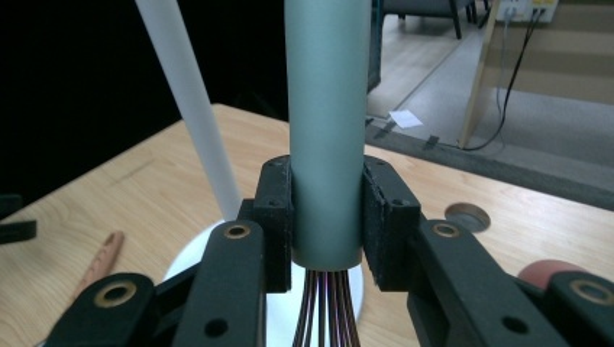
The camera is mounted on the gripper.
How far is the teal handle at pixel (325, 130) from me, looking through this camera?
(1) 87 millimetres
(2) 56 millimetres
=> 1
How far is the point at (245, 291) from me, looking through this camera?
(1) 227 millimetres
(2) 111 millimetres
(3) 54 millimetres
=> 3
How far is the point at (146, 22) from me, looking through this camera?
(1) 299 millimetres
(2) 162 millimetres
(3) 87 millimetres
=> 2
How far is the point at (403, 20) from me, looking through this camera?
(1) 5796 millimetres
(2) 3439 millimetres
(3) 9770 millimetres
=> 2
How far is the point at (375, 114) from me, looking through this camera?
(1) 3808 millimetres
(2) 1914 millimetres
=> 2
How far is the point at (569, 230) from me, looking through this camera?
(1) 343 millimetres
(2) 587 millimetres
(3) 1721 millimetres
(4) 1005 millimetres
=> 1
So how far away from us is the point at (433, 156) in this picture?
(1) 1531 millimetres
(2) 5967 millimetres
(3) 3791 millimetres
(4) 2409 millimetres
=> 1
